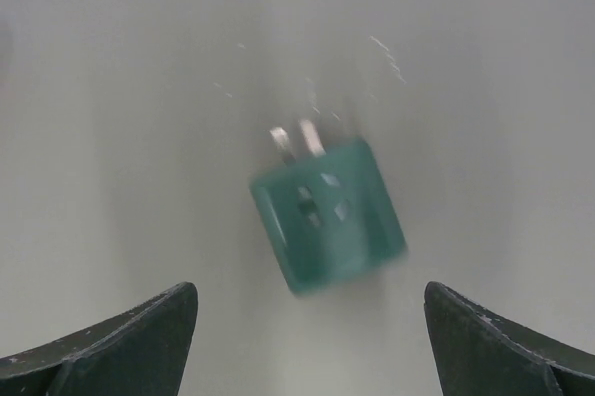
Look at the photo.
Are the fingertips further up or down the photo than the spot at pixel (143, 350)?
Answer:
up
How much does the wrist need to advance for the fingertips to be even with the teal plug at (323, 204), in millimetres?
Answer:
43 millimetres
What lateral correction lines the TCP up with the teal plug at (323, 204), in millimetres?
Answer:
right by 5 millimetres
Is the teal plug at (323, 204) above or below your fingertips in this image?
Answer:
above
